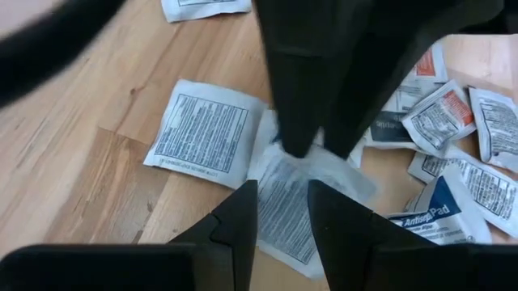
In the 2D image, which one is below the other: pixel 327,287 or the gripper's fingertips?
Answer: pixel 327,287
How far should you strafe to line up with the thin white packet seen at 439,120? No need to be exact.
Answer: 9 cm right
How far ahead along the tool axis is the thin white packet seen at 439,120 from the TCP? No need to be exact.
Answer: 4 cm
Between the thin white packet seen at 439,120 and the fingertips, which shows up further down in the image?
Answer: the fingertips
